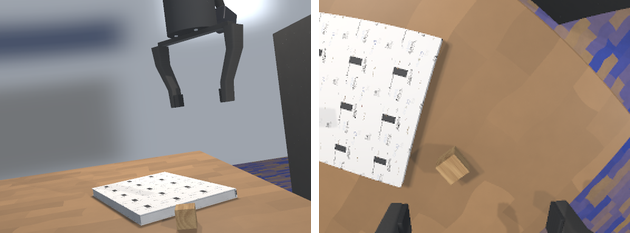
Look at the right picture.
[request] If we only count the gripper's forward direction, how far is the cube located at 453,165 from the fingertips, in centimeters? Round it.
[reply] 13 cm.
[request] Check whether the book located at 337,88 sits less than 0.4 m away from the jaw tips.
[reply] Yep.
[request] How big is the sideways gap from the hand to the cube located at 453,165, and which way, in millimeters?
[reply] Left 18 mm.
